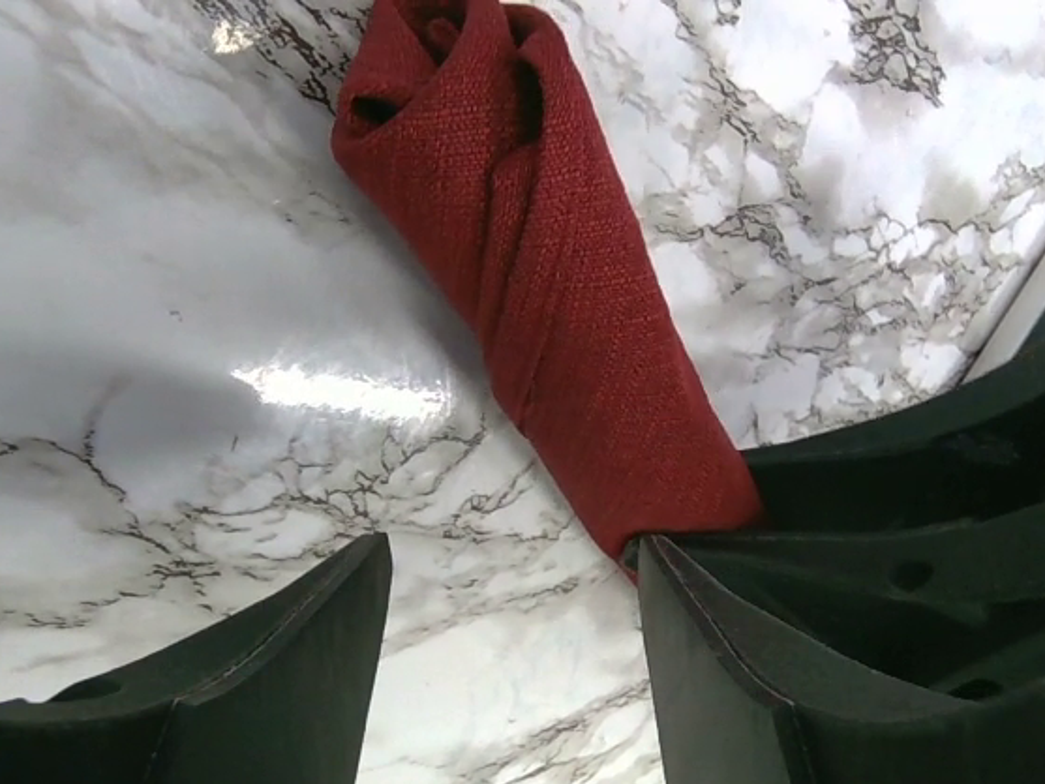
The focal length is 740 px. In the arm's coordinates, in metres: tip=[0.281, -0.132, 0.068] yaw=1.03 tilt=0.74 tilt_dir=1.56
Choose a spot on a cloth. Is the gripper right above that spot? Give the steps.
Cloth: at (469, 135)
Where the gripper would land: (384, 447)
Gap right in the picture ≈ 0.011 m
Gap up in the picture ≈ 0.075 m
Picture right, in the arm's axes = (cos(yaw), sin(yaw)) = (cos(1.03), sin(1.03)) = (0.515, 0.857)
Picture up, in the arm's axes = (-sin(yaw), cos(yaw)) = (-0.857, 0.515)
Move = gap right × picture right + gap up × picture up = 0.011 × (0.515, 0.857) + 0.075 × (-0.857, 0.515) = (-0.059, 0.048) m
New position = tip + move = (0.281, -0.132) + (-0.059, 0.048) = (0.222, -0.084) m
Length of the move = √((-0.059)² + 0.048²) = 0.076 m
Lined up (within 0.02 m)? 0.076 ≥ 0.02, so no
